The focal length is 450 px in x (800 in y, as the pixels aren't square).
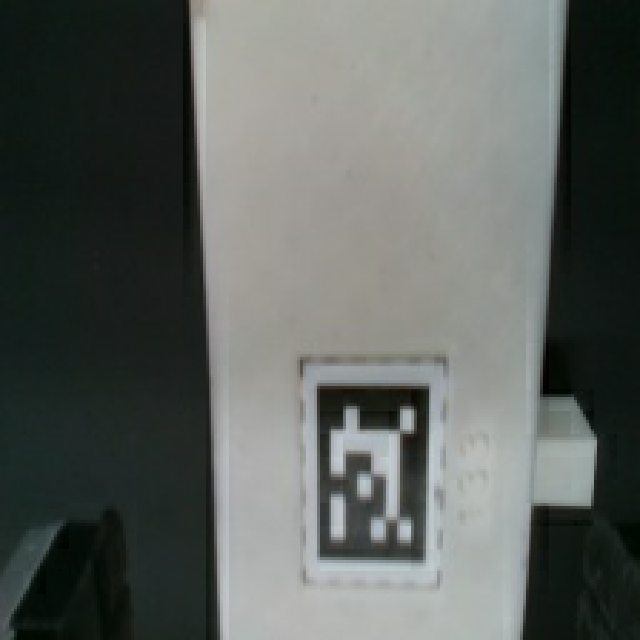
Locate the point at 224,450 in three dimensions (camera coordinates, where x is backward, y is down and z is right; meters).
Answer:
(-0.081, 0.014, -0.018)

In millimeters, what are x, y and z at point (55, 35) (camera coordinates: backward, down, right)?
(-249, -87, -148)

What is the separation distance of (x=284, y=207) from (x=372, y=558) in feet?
0.130

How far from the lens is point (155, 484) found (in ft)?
0.952

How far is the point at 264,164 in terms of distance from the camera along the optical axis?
0.239ft

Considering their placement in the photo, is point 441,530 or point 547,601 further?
point 547,601

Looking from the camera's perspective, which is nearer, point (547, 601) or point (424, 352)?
point (424, 352)

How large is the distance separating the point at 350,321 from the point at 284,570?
0.030m

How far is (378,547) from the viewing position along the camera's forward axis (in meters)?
0.083

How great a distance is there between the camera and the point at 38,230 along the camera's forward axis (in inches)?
10.64

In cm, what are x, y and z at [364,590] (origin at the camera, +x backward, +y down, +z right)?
(-8.4, 2.9, 0.7)

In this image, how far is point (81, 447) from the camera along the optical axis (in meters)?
0.292

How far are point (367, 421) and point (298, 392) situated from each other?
0.012 meters

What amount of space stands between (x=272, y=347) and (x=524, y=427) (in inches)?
1.73

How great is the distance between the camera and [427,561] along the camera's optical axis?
0.083 metres

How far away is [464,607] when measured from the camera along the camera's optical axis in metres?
0.084

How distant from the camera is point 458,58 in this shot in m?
0.070

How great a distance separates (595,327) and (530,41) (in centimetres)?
20.5

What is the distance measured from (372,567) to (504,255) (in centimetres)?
3.9

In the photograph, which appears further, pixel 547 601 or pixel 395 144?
pixel 547 601

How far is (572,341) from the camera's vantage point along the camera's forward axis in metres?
0.242
